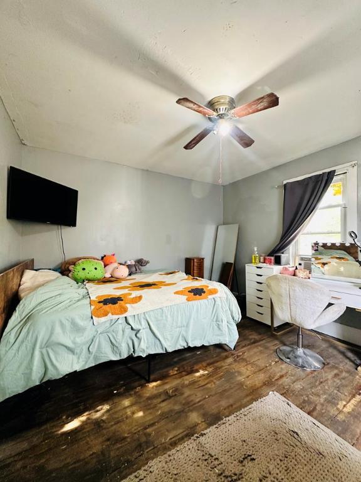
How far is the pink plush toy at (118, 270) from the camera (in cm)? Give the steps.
Edges: (104, 270), (128, 270)
Real size: about 36.6 cm
Apparent size = 128 - 104 = 24 px
Focal length: about 190 px
Depth = focal length * real size / apparent size = 190 * 36.6 / 24 = 289.8 cm
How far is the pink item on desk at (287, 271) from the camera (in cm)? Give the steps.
Edges: (280, 269), (294, 271)
Real size: about 21.0 cm
Apparent size = sqrt((294 - 280)^2 + (271 - 269)^2) = 14 px
Depth = focal length * real size / apparent size = 190 * 21.0 / 14 = 285.0 cm
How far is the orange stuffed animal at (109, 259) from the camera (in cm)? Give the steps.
Edges: (102, 261), (115, 256)
Real size: about 23.4 cm
Apparent size = sqrt((115 - 102)^2 + (261 - 256)^2) = 14 px
Depth = focal length * real size / apparent size = 190 * 23.4 / 14 = 317.6 cm
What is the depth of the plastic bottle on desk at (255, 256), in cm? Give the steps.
Edges: (255, 246), (255, 264)
Real size: about 32.1 cm
Apparent size = 264 - 246 = 18 px
Depth = focal length * real size / apparent size = 190 * 32.1 / 18 = 338.8 cm
